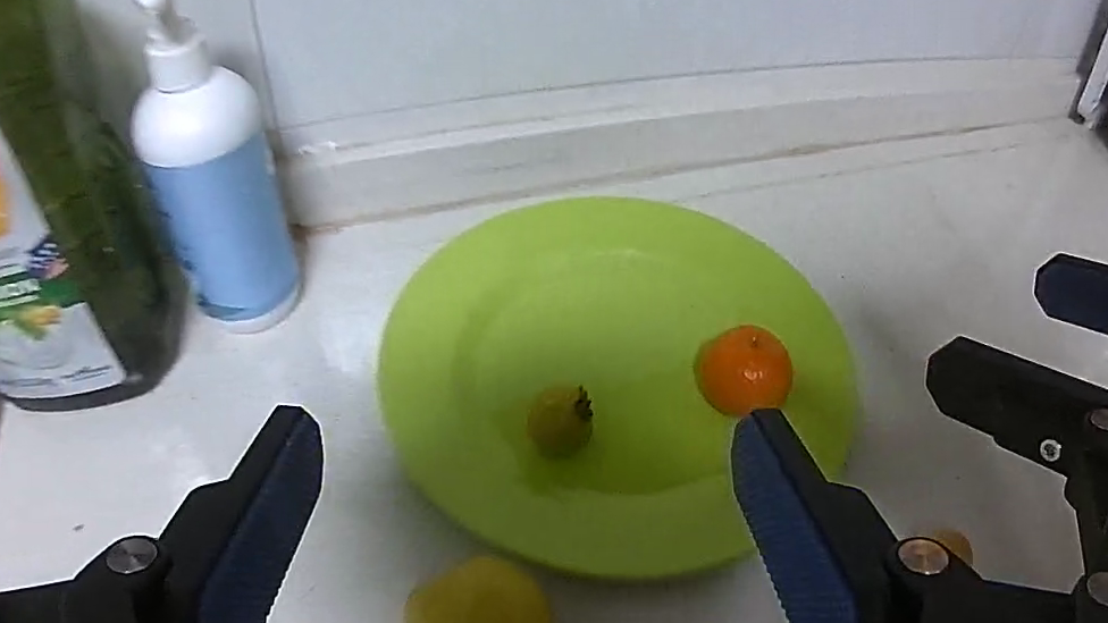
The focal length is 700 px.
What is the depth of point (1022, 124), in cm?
52.9
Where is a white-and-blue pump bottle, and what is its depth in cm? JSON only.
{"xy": [209, 171], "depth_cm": 27.1}
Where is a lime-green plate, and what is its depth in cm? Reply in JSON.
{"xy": [601, 281], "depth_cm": 36.4}
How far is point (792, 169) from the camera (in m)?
0.46
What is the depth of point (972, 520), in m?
0.25
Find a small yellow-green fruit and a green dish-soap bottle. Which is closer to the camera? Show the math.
Small yellow-green fruit: pixel (562, 424), depth: about 27.4 cm
Green dish-soap bottle: pixel (15, 193), depth: about 21.4 cm
Compare the depths: 21.4 < 27.4
Closer to the camera: green dish-soap bottle
